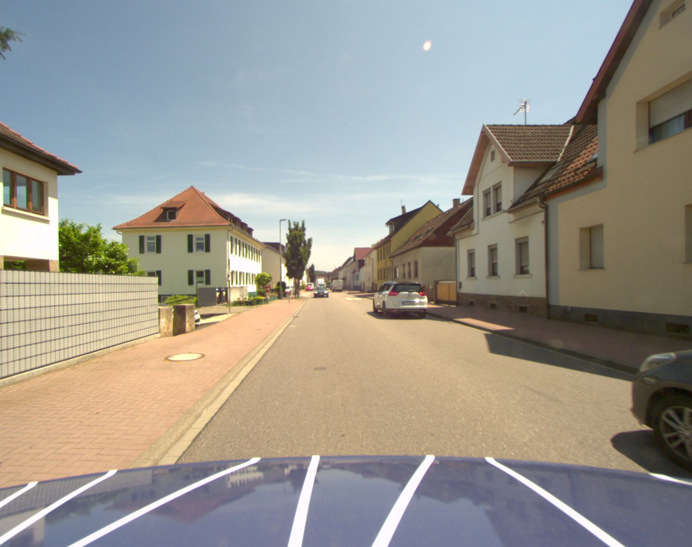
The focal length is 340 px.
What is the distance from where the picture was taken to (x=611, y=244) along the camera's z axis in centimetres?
1040

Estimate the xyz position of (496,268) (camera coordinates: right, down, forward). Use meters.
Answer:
(7.39, -0.19, 17.72)

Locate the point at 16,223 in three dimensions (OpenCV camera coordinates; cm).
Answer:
(-1065, -163, 1006)

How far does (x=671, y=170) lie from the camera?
8815 mm

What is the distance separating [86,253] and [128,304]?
9619 millimetres

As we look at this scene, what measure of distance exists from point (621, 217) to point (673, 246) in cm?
163

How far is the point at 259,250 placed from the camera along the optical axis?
1954 inches

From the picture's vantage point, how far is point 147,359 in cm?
708

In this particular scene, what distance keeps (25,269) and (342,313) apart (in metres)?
13.6

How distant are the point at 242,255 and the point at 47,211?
28.5 metres

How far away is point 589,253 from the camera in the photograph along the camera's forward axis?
11.5 metres

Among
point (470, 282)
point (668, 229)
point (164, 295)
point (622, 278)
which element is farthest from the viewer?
point (164, 295)

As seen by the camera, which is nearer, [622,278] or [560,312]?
[622,278]

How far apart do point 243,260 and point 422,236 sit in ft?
68.2

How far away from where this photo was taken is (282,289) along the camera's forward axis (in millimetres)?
34244

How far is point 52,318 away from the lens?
5519 mm

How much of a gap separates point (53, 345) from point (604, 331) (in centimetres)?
1372

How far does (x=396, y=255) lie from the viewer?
37078mm

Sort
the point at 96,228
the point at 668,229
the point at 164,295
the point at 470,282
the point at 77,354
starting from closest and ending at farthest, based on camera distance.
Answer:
the point at 77,354 → the point at 668,229 → the point at 96,228 → the point at 470,282 → the point at 164,295

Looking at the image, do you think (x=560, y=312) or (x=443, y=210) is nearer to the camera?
(x=560, y=312)

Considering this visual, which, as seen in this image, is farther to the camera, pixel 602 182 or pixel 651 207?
pixel 602 182

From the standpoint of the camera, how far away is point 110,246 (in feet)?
51.2

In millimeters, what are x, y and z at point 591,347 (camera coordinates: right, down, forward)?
(5667, 1744, 8414)
